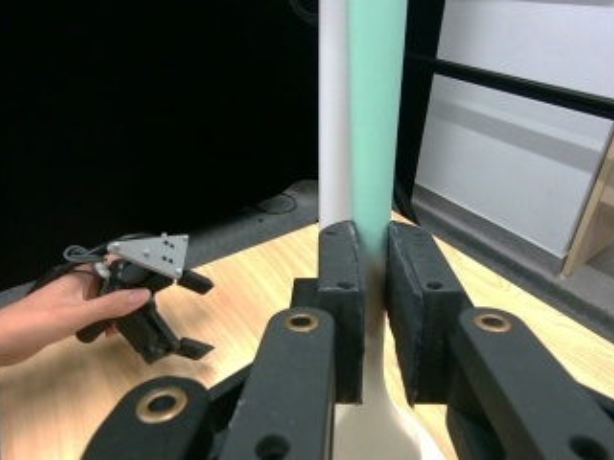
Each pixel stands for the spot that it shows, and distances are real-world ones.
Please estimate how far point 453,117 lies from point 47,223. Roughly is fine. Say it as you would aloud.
one hundred fifty-six centimetres
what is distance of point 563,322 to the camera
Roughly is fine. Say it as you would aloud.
fifty-one centimetres
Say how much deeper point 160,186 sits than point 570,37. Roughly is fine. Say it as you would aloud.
thirty-three centimetres
